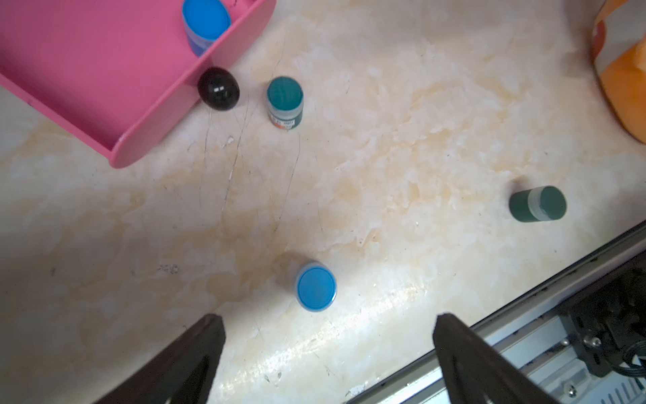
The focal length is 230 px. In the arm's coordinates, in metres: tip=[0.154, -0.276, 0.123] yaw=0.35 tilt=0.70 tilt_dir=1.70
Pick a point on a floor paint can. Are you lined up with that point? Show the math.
Floor paint can: at (316, 288)
Spot straight below the gripper: (306, 293)
Offset right in the image ≈ 0.008 m
Offset up in the image ≈ 0.004 m
Image right, in the arm's axes = (cos(yaw), sin(yaw)) = (cos(0.35), sin(0.35)) = (0.939, 0.343)
Image up, in the arm's axes = (-sin(yaw), cos(yaw)) = (-0.343, 0.939)
Move = offset right × image right + offset up × image up = 0.008 × (0.939, 0.343) + 0.004 × (-0.343, 0.939) = (0.006, 0.007) m
New position = tip + move = (0.154, -0.276) + (0.006, 0.007) = (0.160, -0.269) m
Distance to move = √(0.006² + 0.007²) = 0.009 m
Lined up (within 0.02 m)? 0.009 < 0.02, so yes
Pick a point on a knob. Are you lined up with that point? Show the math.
Knob: at (218, 89)
Spot straight below the gripper: (306, 293)
Offset right in the image ≈ -0.071 m
Offset up in the image ≈ 0.143 m
Image right, in the arm's axes = (cos(yaw), sin(yaw)) = (cos(0.35), sin(0.35)) = (0.939, 0.343)
Image up, in the arm's axes = (-sin(yaw), cos(yaw)) = (-0.343, 0.939)
Move = offset right × image right + offset up × image up = -0.071 × (0.939, 0.343) + 0.143 × (-0.343, 0.939) = (-0.116, 0.110) m
New position = tip + move = (0.154, -0.276) + (-0.116, 0.110) = (0.038, -0.166) m
Distance to move = √((-0.116)² + 0.110²) = 0.160 m
Lined up (within 0.02 m)? 0.160 ≥ 0.02, so no
